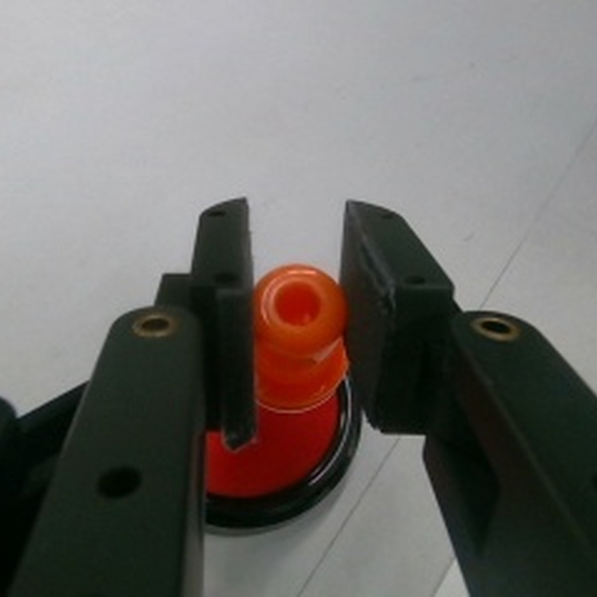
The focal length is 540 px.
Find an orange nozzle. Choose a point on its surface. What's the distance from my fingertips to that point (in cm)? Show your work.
Where the fingertips would meet: pixel (282, 275), depth ≈ 10.8 cm
Orange nozzle: pixel (299, 304), depth ≈ 10.4 cm
Forward = object depth − fingertip depth = 10.4 − 10.8 = -0.4 cm
Right of the fingertips ≈ 0.3 cm
Down from the fingertips ≈ 0.6 cm
Straight-line distance = √(forward² + right² + down²) = √((-0.4)² + 0.3² + 0.6²) = 0.8 cm
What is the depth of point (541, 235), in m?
0.22
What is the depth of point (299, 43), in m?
0.28
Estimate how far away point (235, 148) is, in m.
0.23
